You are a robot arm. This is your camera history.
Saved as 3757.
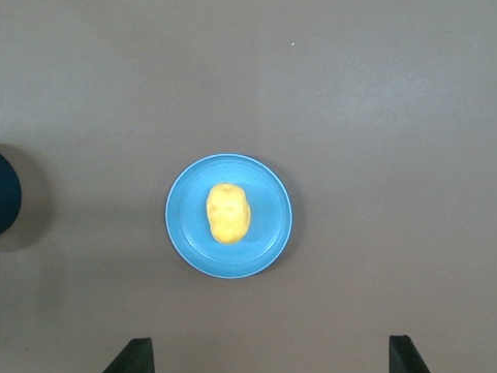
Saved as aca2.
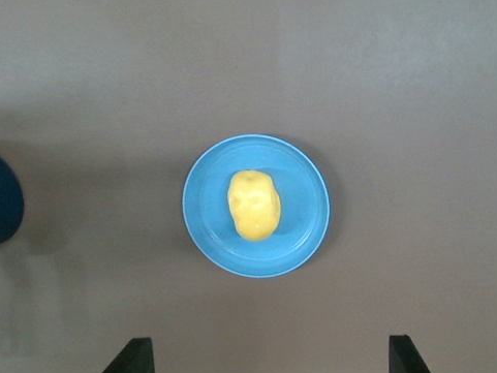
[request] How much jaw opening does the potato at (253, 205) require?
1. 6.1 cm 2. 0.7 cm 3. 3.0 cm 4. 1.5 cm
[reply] 1
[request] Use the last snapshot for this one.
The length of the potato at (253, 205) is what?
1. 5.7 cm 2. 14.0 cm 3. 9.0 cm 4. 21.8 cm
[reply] 3
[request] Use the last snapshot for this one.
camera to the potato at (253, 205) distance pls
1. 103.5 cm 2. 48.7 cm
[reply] 2
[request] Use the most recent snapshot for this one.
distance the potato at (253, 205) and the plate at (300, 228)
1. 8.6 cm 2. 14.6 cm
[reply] 1
